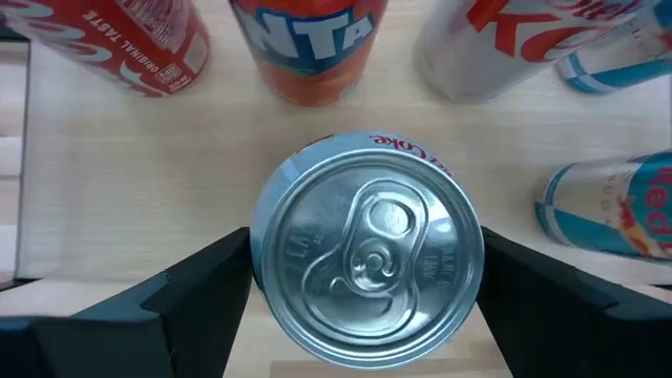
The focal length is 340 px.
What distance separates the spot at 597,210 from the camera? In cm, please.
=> 16.3
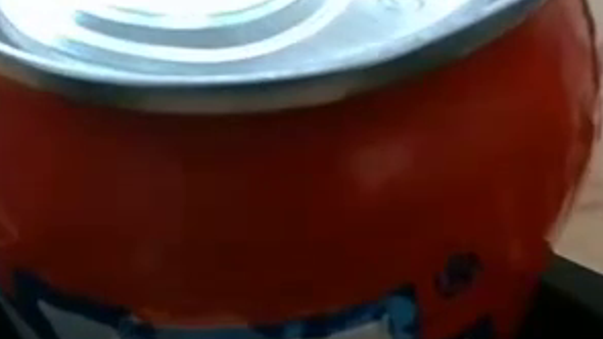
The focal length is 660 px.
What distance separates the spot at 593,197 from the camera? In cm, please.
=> 29.1
